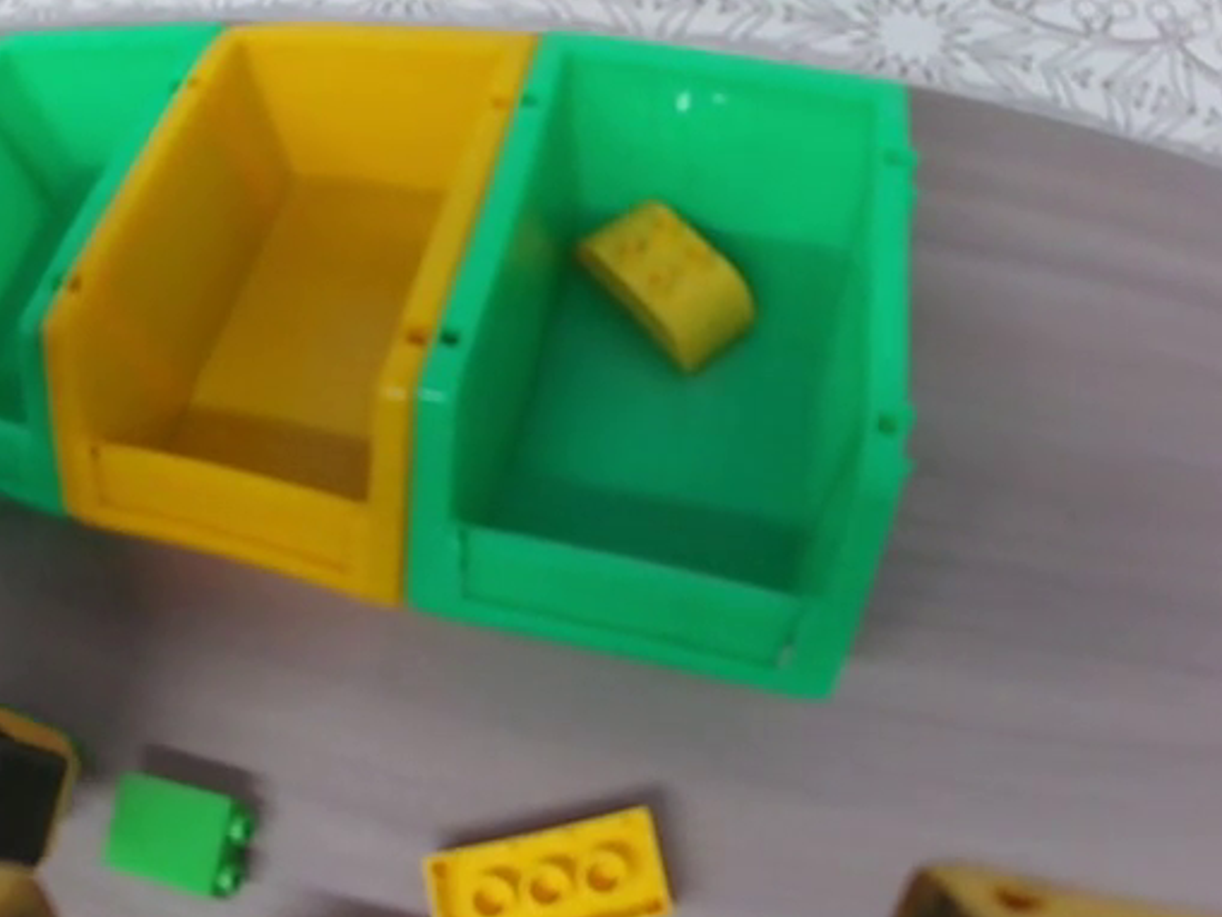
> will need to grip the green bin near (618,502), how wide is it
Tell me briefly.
Around 12.0 cm across.
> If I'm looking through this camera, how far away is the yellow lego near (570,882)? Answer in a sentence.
The yellow lego near (570,882) sits about 25.3 cm away.
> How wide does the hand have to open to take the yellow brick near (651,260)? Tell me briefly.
Looks like 3.6 cm.
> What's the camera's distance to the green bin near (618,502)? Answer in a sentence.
I'd estimate 31.4 cm.
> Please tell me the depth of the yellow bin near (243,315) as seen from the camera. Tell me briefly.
36.8 cm or so.
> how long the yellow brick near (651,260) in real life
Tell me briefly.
Approximately 5.6 cm.
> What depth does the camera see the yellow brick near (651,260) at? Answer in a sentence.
Its depth is about 32.9 cm.
